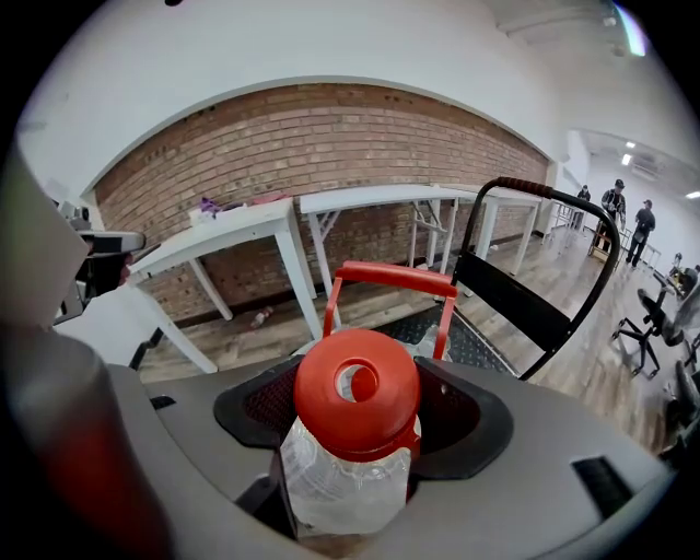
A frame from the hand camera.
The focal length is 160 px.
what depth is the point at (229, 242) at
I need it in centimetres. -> Roughly 45.3 cm from the viewpoint.
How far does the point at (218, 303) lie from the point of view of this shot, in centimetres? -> Maybe 102.3 cm.
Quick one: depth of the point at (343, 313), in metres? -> Around 1.128 m.
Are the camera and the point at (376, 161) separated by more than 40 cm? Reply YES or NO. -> YES
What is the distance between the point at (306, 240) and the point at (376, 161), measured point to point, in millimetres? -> ~718 mm
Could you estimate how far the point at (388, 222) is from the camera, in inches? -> It's 48.0 in away.
